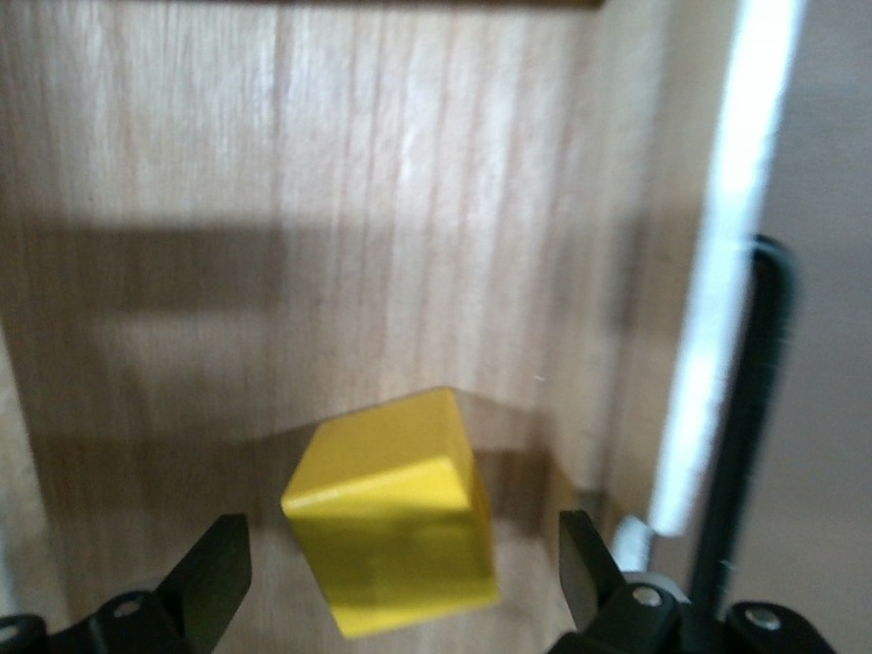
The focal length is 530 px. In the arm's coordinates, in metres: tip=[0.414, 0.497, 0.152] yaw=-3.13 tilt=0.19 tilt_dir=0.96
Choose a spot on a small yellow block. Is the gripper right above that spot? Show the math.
Small yellow block: at (386, 510)
Spot straight below the gripper: (404, 521)
Error right in the picture ≈ -0.002 m
Error up in the picture ≈ 0.017 m
Picture right, in the arm's axes = (cos(yaw), sin(yaw)) = (cos(-3.13), sin(-3.13)) = (-1.000, -0.012)
Picture up, in the arm's axes = (-sin(yaw), cos(yaw)) = (0.012, -1.000)
Move = error right · picture right + error up · picture up = -0.002 · (-1.000, -0.012) + 0.017 · (0.012, -1.000) = (0.002, -0.017) m
Goal = tip + move = (0.414, 0.497) + (0.002, -0.017) = (0.416, 0.480) m
Length of the move = √(0.002² + (-0.017)²) = 0.017 m
Lined up (within 0.02 m)? 0.017 < 0.02, so yes
